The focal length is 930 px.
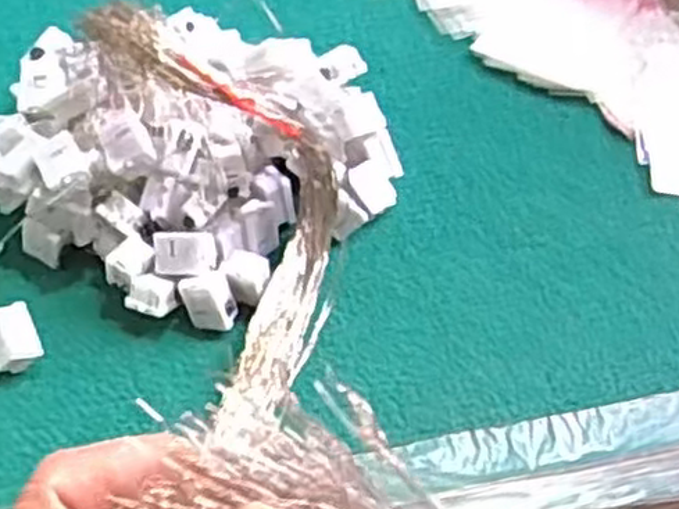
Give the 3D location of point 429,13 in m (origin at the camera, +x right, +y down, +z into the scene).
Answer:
(0.057, -0.152, 0.584)

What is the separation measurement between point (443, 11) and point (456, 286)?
210 mm

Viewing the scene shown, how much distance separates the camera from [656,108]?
0.52m

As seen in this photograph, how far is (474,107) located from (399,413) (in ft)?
0.67

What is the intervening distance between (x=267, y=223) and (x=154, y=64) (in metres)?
0.10

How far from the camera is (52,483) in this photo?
20.5 centimetres

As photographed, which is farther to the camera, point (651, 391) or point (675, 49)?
point (675, 49)

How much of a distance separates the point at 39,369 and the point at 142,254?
0.226 feet

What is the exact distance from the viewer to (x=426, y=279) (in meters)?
0.46

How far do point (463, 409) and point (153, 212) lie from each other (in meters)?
0.17

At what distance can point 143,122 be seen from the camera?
440 millimetres

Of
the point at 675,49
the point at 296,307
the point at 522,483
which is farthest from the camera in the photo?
the point at 675,49

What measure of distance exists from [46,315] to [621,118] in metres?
0.33

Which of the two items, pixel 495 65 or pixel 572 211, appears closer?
pixel 572 211

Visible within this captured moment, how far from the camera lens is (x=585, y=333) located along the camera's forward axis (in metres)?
0.44

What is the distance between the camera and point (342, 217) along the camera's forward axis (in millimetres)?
451

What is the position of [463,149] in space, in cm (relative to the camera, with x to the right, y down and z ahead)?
(6.9, -5.8, 51.2)

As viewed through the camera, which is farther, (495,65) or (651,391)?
(495,65)

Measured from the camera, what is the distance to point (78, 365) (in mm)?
431

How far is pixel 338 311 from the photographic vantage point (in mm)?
445

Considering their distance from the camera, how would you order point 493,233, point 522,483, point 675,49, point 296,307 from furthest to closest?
point 675,49 → point 493,233 → point 296,307 → point 522,483

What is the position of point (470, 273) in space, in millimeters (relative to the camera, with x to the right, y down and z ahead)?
(65, 10, 460)

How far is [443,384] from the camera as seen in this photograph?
16.62 inches
